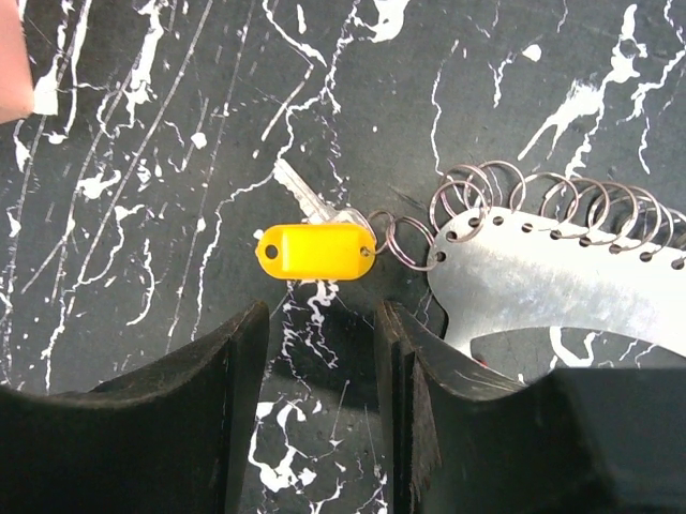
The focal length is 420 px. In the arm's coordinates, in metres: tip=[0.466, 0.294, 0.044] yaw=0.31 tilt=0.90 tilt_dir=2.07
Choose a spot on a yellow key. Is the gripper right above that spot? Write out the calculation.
Yellow key: pixel (329, 251)
Where the gripper would land: (335, 302)
Error right in the image ≈ -0.001 m
Error up in the image ≈ 0.020 m
Image right, in the arm's axes = (cos(yaw), sin(yaw)) = (cos(0.31), sin(0.31)) = (0.952, 0.305)
Image up, in the arm's axes = (-sin(yaw), cos(yaw)) = (-0.305, 0.952)
Move = error right × image right + error up × image up = -0.001 × (0.952, 0.305) + 0.020 × (-0.305, 0.952) = (-0.007, 0.019) m
New position = tip + move = (0.466, 0.294) + (-0.007, 0.019) = (0.459, 0.313) m
Distance to move = √((-0.007)² + 0.019²) = 0.02025 m
Lined up (within 0.02 m)? 0.02025 ≥ 0.02, so no
